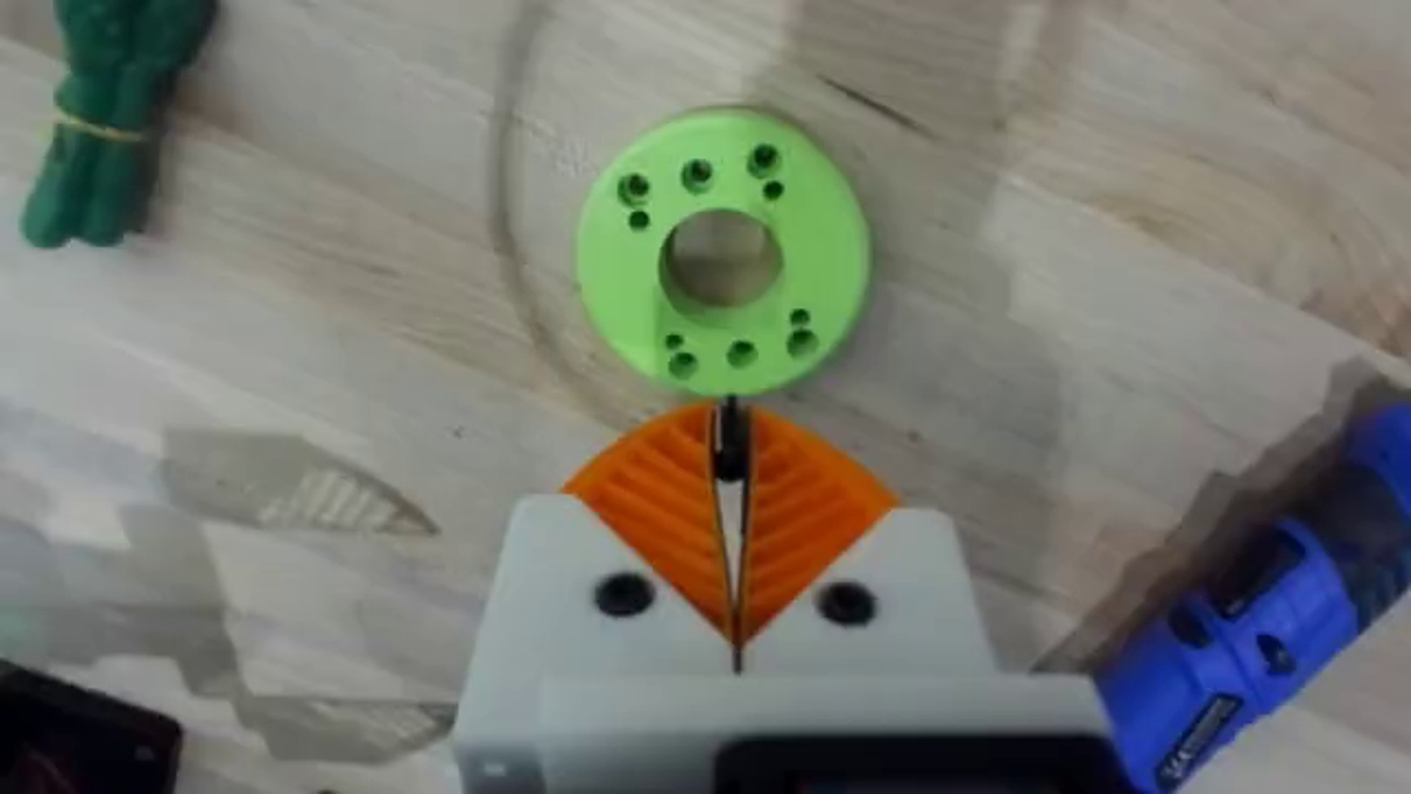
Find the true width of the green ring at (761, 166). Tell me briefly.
About 3.3 in across.
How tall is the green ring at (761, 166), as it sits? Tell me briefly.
It's 0.8 in tall.
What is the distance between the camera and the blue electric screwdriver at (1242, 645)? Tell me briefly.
It's roughly 10.7 in from the lens.
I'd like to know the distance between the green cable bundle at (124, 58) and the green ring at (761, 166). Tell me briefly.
Approximately 7.1 in.
